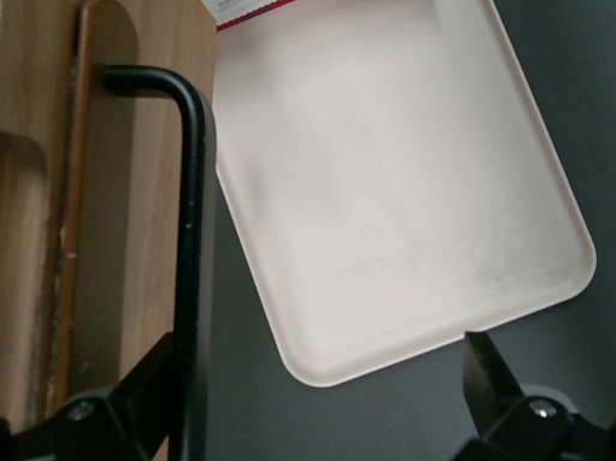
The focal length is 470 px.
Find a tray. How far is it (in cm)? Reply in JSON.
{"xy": [406, 216], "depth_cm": 39.0}
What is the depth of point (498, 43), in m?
0.39
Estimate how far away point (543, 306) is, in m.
0.38
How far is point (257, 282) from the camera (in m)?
0.39
